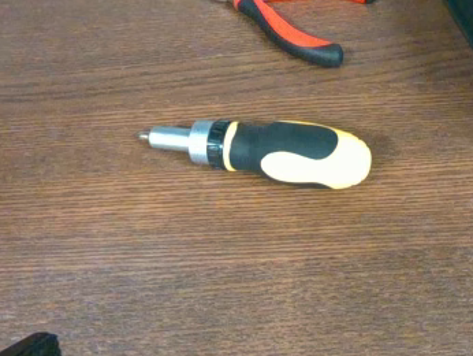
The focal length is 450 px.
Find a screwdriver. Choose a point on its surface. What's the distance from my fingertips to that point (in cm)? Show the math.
Where the fingertips would meet: at (270, 355), depth ≈ 9.5 cm
Screwdriver: at (302, 154), depth ≈ 19.7 cm
Ahead = object depth - fingertip depth = 19.7 - 9.5 = 10.2 cm
Right of the fingertips ≈ 1.3 cm
Down from the fingertips ≈ -5.3 cm
Distance = √(ahead² + right² + down²) = √(10.2² + 1.3² + (-5.3)²) = 11.6 cm
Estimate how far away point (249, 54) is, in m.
0.268
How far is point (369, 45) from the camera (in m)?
0.266
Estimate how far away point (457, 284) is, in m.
0.195
